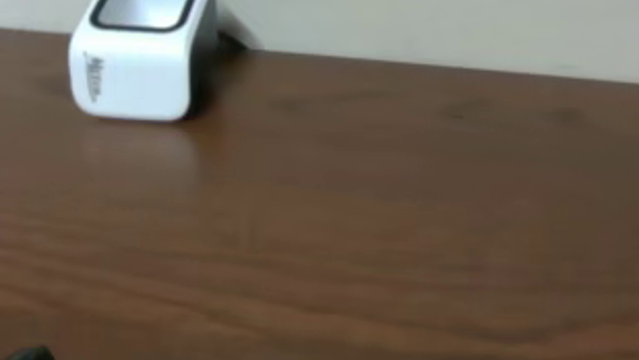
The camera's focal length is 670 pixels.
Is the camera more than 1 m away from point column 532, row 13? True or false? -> false
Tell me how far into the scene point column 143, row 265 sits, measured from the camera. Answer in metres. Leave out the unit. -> 0.382
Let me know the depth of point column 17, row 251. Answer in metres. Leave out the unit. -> 0.393
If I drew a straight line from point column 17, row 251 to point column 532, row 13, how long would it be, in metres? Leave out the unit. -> 0.439
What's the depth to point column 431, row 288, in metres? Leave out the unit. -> 0.363
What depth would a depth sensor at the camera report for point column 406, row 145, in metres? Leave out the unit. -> 0.491
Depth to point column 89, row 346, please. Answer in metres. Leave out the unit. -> 0.333
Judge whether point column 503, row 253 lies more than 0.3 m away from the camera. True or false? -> true
